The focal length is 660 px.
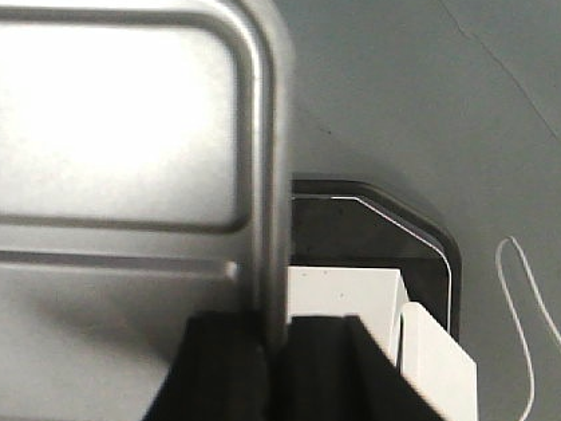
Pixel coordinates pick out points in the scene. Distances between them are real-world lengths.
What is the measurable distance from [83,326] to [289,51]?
0.063 meters

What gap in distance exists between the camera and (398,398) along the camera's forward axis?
8.7 cm

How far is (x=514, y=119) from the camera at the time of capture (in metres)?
0.893

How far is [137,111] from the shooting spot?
114 mm

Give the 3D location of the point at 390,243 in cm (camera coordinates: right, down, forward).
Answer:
(18.7, 5.6, 114.1)

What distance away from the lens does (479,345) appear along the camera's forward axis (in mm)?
1452

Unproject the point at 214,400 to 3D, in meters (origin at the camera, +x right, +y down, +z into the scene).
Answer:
(-0.008, 0.024, 0.087)

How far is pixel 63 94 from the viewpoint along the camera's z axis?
11.5 centimetres

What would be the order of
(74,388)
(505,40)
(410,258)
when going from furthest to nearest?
(410,258)
(505,40)
(74,388)

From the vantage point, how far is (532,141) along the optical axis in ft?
2.948

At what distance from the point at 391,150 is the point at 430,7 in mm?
201

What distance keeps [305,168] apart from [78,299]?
1214 mm

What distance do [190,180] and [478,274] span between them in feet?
3.117

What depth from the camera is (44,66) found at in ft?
0.372

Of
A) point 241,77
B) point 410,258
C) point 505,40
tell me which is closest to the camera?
point 241,77

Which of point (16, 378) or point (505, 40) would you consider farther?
point (505, 40)

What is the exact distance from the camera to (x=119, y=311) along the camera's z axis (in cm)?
12.4

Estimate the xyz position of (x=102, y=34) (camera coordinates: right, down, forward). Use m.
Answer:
(-0.030, -0.029, 0.110)

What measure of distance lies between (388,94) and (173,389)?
872 mm

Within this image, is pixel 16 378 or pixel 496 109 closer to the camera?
pixel 16 378

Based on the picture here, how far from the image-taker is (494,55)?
2.898 ft

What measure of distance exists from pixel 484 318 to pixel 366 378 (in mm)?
1126
